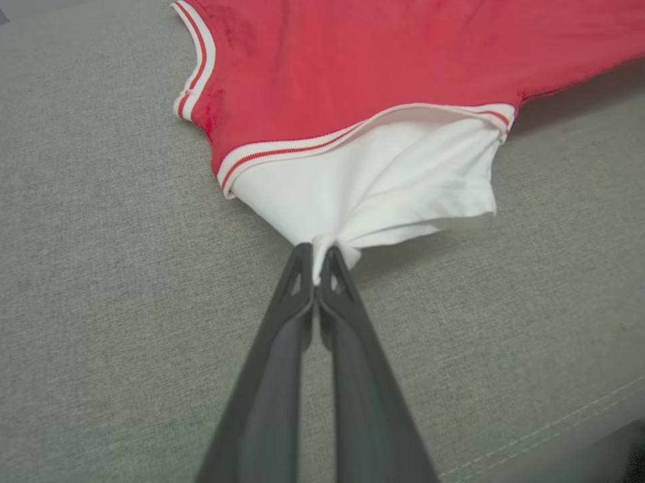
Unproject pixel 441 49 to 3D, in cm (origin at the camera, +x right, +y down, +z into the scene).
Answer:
(8.8, -14.3, 24.2)

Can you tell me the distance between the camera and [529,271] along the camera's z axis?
172mm

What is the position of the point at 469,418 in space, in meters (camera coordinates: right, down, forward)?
(0.063, 0.076, 0.145)

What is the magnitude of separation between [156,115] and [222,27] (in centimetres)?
9.2

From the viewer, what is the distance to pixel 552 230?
0.601 feet

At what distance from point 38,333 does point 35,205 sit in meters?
0.073

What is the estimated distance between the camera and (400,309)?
0.521 feet

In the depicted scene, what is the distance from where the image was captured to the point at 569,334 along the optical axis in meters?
0.162

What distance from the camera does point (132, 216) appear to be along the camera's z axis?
167 mm

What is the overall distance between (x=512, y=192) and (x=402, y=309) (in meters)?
0.099

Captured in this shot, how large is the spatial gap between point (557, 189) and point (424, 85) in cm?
10.5

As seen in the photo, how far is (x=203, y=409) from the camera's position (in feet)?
0.444

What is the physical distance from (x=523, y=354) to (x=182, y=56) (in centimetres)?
28.4

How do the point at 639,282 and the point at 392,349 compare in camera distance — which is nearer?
the point at 392,349

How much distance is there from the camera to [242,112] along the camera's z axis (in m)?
0.195

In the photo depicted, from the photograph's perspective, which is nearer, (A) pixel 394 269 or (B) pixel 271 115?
(A) pixel 394 269

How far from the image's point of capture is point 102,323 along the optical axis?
0.471 ft

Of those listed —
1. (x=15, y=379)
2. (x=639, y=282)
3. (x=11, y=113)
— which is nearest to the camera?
(x=15, y=379)

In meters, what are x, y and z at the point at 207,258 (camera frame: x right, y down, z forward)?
(-0.057, 0.008, 0.160)

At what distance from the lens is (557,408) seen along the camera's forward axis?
0.149 m

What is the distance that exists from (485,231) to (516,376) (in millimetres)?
72

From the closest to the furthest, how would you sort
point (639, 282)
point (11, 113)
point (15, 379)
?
1. point (15, 379)
2. point (639, 282)
3. point (11, 113)

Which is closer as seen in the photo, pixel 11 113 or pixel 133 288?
pixel 133 288
